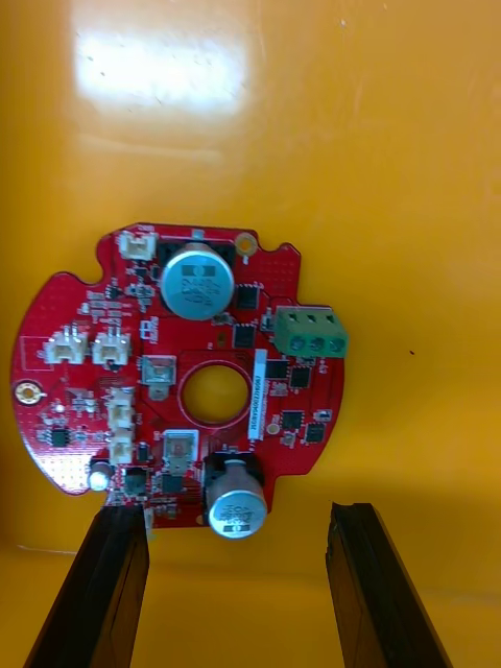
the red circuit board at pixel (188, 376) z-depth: 4.4 in
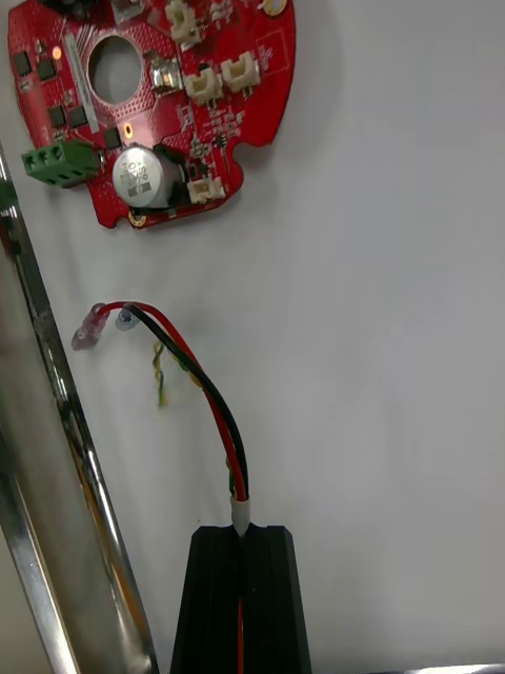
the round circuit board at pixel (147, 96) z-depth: 4.7 in
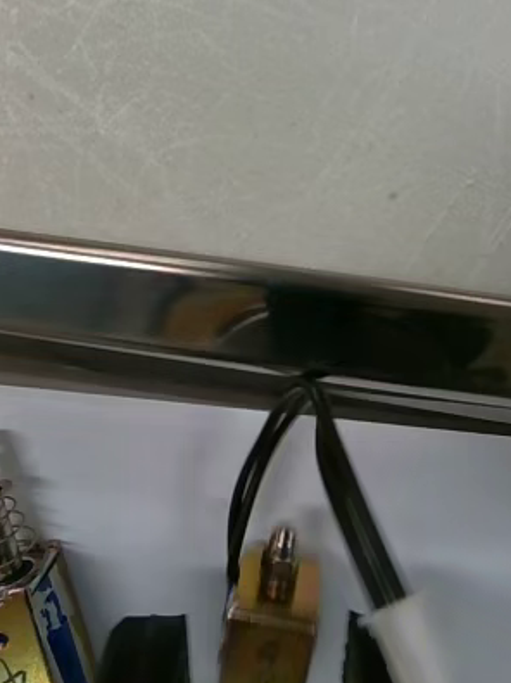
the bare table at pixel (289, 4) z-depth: 3.9 in
